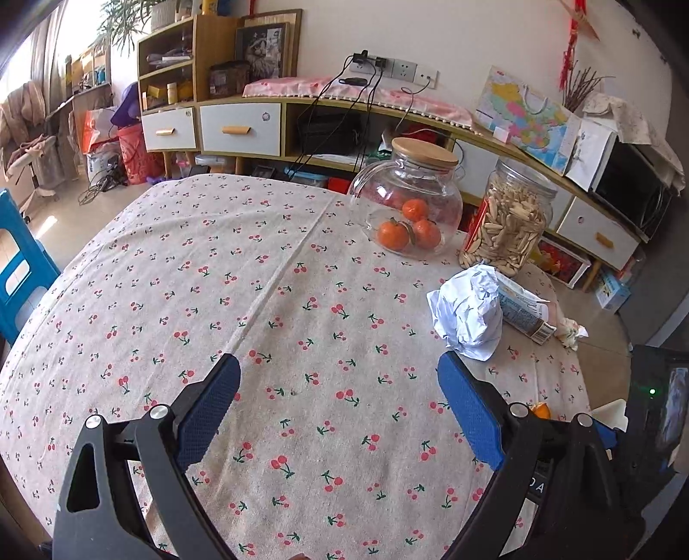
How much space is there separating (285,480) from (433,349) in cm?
17.5

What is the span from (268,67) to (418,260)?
1106 millimetres

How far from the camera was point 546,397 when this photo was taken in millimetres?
201

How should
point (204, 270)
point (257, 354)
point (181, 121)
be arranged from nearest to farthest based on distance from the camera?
point (257, 354), point (204, 270), point (181, 121)

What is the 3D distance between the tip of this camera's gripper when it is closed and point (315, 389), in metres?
0.089

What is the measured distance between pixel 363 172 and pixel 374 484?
28.7 centimetres

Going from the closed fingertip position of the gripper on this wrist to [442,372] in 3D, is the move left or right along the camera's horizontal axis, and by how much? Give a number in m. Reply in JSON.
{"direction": "right", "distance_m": 0.047}

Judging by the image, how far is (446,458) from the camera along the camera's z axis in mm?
165

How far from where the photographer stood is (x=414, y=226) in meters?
0.304

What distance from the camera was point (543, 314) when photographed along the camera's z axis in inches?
9.43

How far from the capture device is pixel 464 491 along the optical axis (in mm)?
144

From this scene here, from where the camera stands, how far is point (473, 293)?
20.7 cm

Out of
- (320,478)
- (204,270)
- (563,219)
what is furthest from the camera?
(563,219)

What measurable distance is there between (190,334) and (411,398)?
20.5 cm

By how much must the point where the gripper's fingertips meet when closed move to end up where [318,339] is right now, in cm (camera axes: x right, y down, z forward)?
(-1.9, 1.4, 10.5)

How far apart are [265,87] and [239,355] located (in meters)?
0.944

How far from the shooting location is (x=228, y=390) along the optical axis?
0.317ft

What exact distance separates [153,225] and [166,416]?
1.200 ft

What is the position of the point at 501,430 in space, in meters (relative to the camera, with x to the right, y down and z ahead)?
(0.050, 0.045, 0.062)

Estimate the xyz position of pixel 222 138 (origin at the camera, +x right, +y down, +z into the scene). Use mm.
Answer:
(-450, -566, 838)

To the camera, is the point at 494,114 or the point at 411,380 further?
the point at 494,114

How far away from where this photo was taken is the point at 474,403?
7.8 centimetres

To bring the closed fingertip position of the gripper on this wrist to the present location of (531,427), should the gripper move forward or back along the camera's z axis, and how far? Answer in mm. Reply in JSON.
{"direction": "back", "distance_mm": 72}

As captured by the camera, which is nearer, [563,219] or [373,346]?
[373,346]

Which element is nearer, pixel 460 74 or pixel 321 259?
pixel 321 259

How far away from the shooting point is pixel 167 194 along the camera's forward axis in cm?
38.8

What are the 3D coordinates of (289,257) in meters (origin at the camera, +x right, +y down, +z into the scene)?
(-0.056, -0.031, 0.296)
